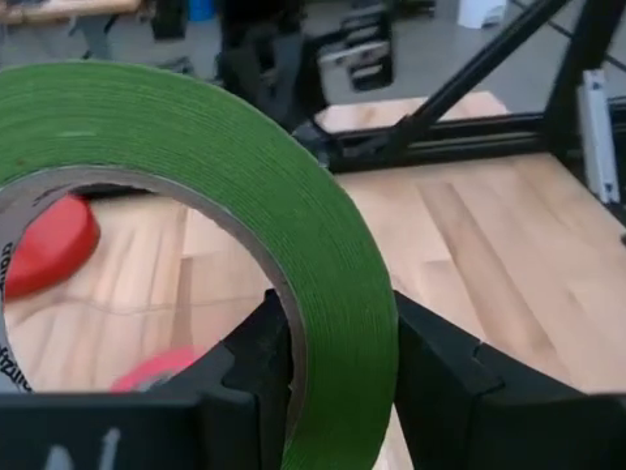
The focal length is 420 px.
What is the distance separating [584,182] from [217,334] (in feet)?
1.499

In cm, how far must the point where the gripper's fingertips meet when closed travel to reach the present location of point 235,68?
22.5

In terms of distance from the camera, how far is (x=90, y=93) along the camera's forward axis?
0.076 meters

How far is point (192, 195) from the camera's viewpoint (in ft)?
0.261

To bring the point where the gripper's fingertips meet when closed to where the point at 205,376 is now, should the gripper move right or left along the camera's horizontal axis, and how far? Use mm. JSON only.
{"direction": "left", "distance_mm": 23}

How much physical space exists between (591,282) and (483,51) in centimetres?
26.7

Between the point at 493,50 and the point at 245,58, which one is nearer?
the point at 245,58

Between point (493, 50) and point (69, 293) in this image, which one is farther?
point (493, 50)

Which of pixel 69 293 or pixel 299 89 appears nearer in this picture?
pixel 299 89

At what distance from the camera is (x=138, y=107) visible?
76 mm

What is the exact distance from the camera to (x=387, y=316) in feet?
0.279

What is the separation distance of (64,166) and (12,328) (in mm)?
401

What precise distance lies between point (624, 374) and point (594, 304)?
67mm

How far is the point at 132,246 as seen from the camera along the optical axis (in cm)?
46.5

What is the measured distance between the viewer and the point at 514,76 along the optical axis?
221.7 cm

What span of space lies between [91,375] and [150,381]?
0.287 ft

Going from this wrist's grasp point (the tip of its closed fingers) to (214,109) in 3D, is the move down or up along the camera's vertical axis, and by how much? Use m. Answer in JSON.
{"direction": "up", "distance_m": 0.043}

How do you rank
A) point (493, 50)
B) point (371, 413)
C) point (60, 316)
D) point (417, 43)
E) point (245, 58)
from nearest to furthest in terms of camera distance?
point (371, 413) < point (245, 58) < point (60, 316) < point (493, 50) < point (417, 43)

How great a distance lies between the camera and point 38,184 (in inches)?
3.18

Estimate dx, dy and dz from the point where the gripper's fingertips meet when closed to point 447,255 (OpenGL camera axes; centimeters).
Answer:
(12.9, 0.0, -32.1)

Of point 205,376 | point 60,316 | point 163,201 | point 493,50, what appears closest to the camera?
point 205,376

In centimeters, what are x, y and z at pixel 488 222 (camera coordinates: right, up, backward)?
(19.1, 1.3, -46.5)

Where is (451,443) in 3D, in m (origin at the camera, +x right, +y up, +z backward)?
(0.022, -0.034, -0.068)

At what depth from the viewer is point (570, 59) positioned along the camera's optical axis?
49.0cm

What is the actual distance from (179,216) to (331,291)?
17.61 inches

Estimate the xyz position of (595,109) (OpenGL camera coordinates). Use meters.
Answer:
(0.323, 0.144, -0.491)

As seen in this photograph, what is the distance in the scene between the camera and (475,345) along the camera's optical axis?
75 mm
